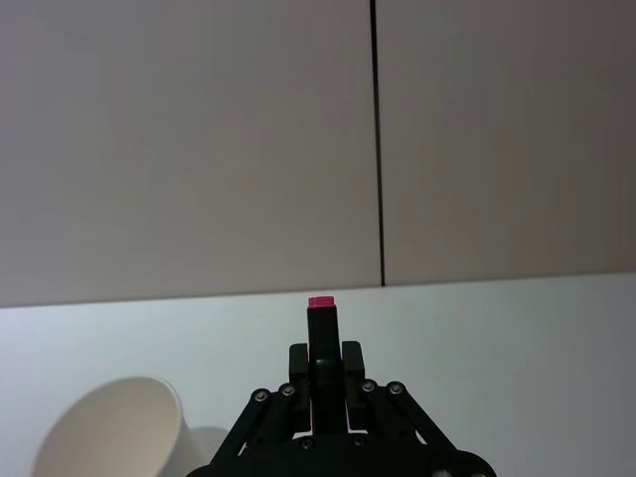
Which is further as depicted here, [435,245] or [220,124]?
[435,245]

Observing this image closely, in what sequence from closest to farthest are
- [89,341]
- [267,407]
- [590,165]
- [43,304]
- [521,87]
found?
[267,407]
[521,87]
[590,165]
[89,341]
[43,304]

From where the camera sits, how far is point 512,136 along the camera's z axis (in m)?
0.33

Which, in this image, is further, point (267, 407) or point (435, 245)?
point (435, 245)

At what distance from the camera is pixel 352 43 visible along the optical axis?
0.933 feet

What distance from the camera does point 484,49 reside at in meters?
0.28

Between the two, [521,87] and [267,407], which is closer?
[267,407]

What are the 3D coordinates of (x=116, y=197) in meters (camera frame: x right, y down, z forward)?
(-0.200, -0.042, 0.391)

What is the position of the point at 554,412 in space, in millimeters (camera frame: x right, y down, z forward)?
(192, 140, 312)

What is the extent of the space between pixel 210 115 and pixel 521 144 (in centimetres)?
26.6

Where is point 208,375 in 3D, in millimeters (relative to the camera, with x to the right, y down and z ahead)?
(-99, 126, 361)

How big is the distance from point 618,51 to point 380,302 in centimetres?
28.0

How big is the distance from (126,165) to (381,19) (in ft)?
0.84

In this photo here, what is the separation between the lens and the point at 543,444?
29.8 centimetres

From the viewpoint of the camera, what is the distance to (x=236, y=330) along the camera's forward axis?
1.299ft

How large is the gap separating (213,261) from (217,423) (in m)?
0.18

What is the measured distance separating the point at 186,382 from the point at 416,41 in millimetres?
345

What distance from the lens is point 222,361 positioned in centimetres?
37.0

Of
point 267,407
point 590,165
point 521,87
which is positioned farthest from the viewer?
point 590,165

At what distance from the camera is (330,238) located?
1.378 feet

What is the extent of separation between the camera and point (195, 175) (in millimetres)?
370

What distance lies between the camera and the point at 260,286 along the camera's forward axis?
1.548 ft

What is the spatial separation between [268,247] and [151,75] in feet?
0.67
